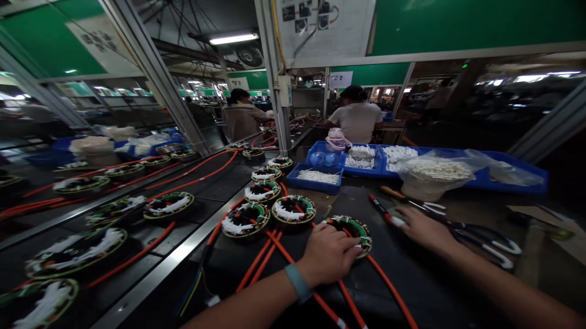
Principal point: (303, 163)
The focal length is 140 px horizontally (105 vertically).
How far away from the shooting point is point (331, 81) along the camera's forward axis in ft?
5.71

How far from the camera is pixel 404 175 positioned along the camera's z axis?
1.647ft

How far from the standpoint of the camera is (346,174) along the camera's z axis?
2.002ft

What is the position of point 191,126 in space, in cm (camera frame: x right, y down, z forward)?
(-62.6, -27.0, 79.8)

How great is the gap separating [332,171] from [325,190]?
12.4 centimetres

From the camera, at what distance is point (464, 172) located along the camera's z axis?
1.283 ft

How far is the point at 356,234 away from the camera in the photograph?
34.9 centimetres

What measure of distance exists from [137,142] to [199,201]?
73.7 cm

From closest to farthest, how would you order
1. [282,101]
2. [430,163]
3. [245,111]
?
[430,163] < [282,101] < [245,111]

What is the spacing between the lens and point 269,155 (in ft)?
2.92

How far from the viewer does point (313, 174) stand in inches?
23.59

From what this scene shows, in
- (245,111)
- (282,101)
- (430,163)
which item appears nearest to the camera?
(430,163)

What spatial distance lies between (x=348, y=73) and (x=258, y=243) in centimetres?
234.5

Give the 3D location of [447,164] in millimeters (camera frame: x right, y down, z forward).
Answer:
(395, 5, 395)

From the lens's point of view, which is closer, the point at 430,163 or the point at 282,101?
the point at 430,163

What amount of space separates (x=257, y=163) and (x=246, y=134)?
1.08 metres

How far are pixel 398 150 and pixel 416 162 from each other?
224 mm

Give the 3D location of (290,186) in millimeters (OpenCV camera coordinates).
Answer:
(-52, 115, 550)

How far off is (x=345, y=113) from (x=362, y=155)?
2.570 feet

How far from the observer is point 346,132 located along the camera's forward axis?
4.447 ft

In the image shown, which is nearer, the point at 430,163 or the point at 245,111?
the point at 430,163

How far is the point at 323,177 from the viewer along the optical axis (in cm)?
58.9
